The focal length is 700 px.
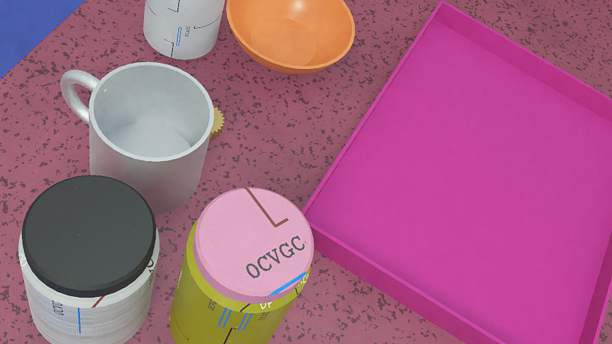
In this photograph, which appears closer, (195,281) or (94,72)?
(195,281)

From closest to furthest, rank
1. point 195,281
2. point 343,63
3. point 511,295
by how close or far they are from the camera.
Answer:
point 195,281, point 511,295, point 343,63

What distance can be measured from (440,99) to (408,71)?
0.04m

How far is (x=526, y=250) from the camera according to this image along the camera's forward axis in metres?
0.60

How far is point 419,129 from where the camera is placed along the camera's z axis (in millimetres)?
645

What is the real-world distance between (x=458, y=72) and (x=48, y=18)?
1.18 metres

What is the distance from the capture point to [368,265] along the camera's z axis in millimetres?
534

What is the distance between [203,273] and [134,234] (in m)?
0.05

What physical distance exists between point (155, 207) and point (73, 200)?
124 millimetres

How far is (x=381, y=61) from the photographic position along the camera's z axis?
683 mm

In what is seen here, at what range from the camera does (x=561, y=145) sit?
680 millimetres

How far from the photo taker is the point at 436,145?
2.101ft

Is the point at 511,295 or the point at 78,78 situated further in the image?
the point at 511,295

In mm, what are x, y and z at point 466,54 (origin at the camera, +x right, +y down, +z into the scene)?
(164, -120, 714)

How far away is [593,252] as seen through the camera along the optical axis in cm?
62.1

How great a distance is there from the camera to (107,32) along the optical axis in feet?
2.03

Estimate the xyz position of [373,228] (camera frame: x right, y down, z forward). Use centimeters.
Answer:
(5.5, 4.6, 57.6)

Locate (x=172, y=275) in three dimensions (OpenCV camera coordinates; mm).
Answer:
(-98, 76, 515)

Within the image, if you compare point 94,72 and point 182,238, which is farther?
point 94,72

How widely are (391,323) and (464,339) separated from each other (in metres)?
0.06

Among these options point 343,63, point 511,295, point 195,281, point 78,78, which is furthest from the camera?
point 343,63

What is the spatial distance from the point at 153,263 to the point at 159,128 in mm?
184

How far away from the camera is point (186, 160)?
0.49m
